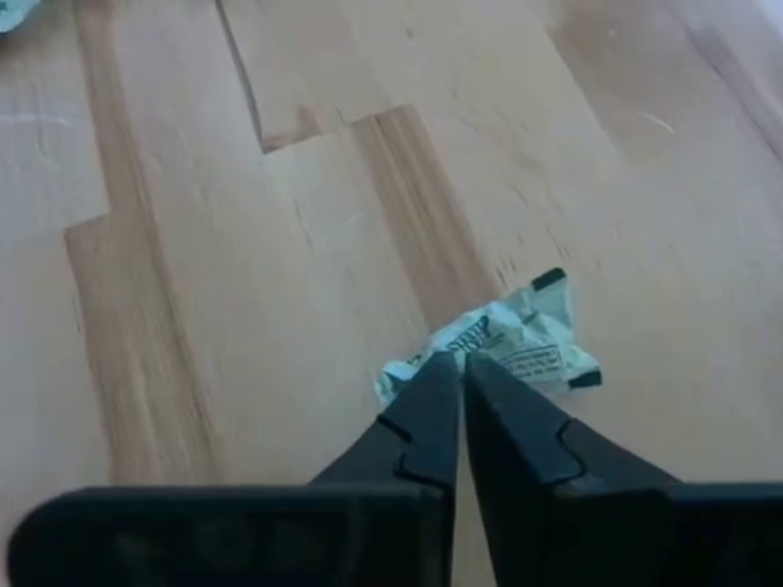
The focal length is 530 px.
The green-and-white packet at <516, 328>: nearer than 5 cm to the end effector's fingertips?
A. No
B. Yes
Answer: B. Yes
